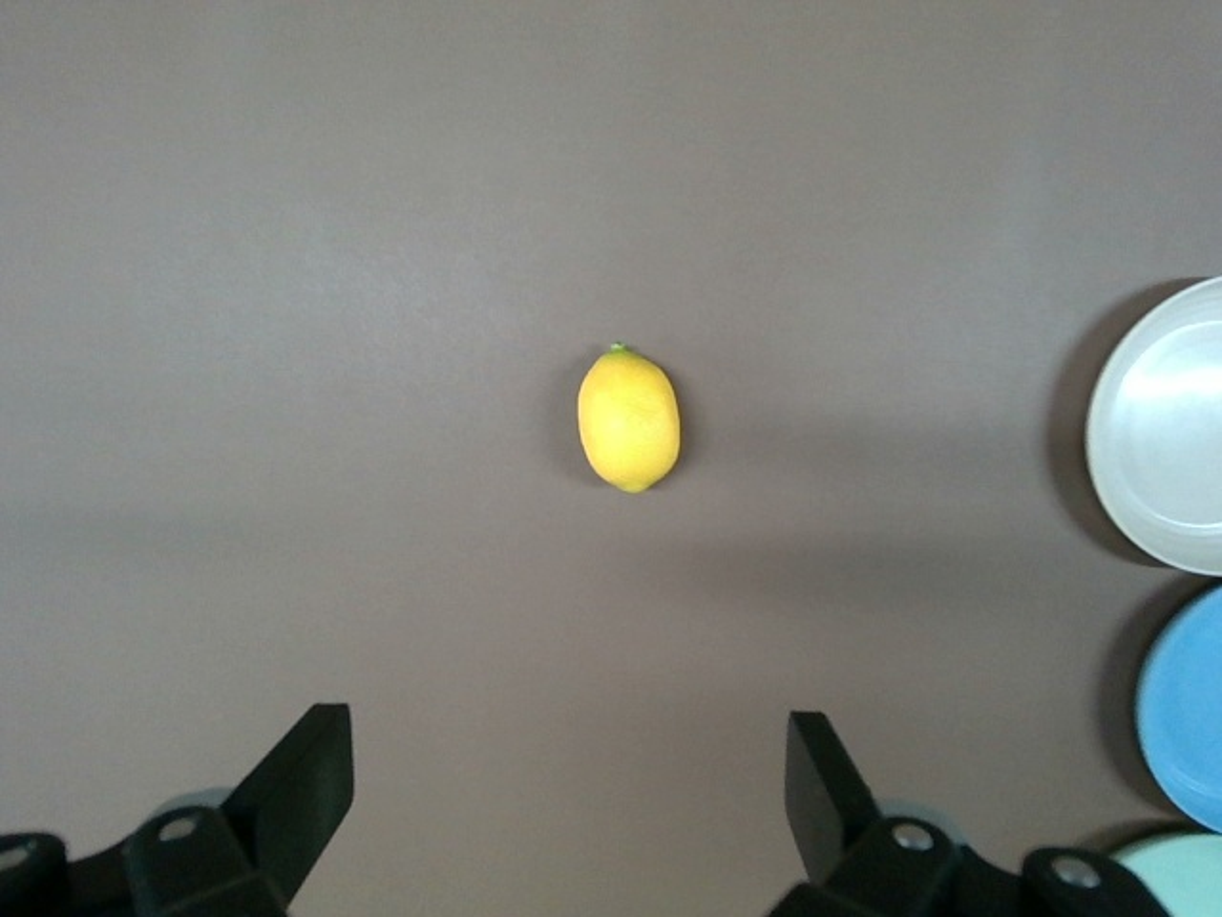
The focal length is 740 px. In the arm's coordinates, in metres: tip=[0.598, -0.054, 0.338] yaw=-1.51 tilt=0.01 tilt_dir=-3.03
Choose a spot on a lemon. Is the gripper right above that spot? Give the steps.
Lemon: pixel (625, 400)
Where the gripper would land: (602, 509)
Gap right in the picture ≈ 0.017 m
Gap up in the picture ≈ 0.074 m
Picture right, in the arm's axes = (cos(yaw), sin(yaw)) = (cos(-1.51), sin(-1.51)) = (0.061, -0.998)
Picture up, in the arm's axes = (-sin(yaw), cos(yaw)) = (0.998, 0.061)
Move = gap right × picture right + gap up × picture up = 0.017 × (0.061, -0.998) + 0.074 × (0.998, 0.061) = (0.075, -0.012) m
New position = tip + move = (0.598, -0.054) + (0.075, -0.012) = (0.673, -0.066) m
Length of the move = √(0.075² + (-0.012)²) = 0.076 m
Lined up (within 0.02 m)? 0.076 ≥ 0.02, so no
